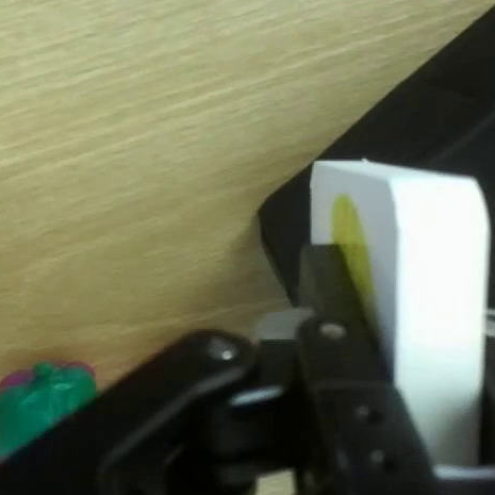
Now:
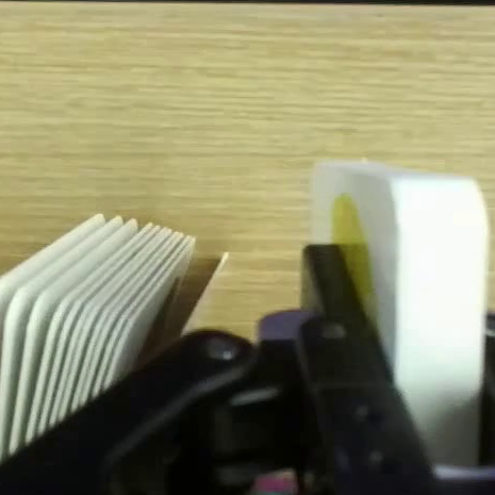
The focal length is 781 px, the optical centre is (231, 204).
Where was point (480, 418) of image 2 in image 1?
on the gripper
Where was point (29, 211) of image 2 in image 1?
out of view
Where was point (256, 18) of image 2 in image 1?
out of view
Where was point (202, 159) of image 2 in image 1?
out of view
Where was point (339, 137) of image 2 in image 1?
out of view
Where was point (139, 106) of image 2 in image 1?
out of view
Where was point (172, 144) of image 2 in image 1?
out of view
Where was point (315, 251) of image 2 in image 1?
on the gripper
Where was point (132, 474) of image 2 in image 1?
on the gripper
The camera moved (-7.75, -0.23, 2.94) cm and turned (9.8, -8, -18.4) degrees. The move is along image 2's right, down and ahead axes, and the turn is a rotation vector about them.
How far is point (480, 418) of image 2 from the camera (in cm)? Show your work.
In image 1: it moves with the camera, so can't triangulate
Estimated depth ≈ 11.9 cm
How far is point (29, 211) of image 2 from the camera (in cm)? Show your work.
In image 1: out of view, so can't triangulate
Estimated depth ≈ 27.6 cm
